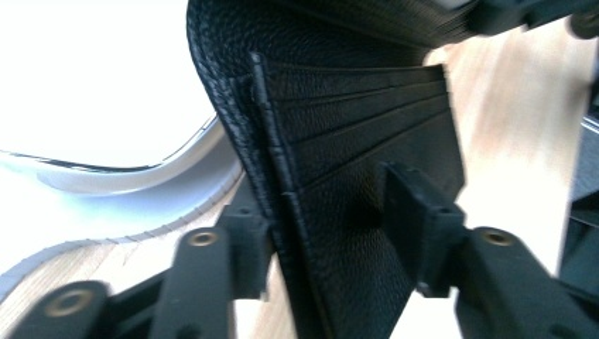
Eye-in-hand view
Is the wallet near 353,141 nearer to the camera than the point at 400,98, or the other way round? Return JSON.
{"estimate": "wallet near 353,141"}

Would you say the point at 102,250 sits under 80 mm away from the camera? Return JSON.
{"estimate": false}

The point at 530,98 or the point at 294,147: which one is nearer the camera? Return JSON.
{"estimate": "point at 294,147"}

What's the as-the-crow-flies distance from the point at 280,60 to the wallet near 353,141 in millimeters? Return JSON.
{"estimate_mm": 35}

